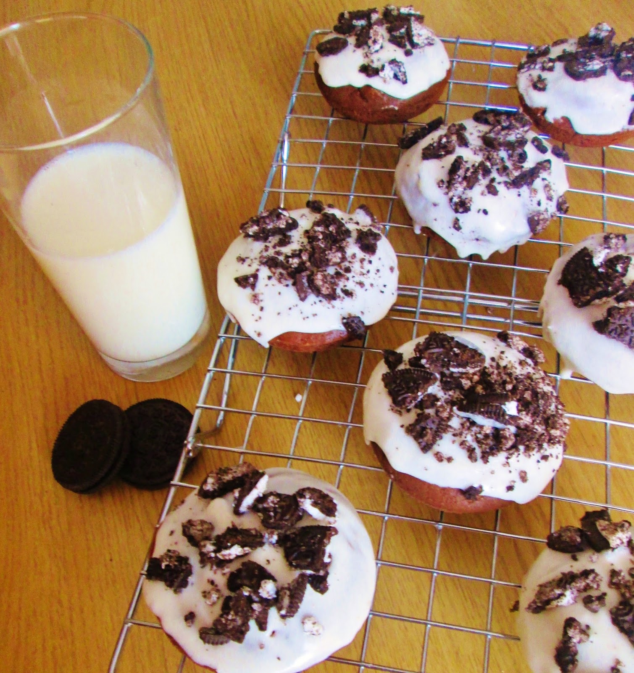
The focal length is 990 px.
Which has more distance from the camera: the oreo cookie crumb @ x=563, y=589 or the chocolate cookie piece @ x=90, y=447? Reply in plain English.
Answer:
I'd go with the chocolate cookie piece.
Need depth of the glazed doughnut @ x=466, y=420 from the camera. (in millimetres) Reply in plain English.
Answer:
That's 397 millimetres.
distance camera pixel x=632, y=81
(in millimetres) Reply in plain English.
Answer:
Approximately 493 millimetres.
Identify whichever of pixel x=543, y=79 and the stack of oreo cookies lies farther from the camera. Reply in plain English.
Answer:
Pixel x=543, y=79.
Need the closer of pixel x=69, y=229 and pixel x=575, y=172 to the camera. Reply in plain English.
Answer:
I'd say pixel x=69, y=229.
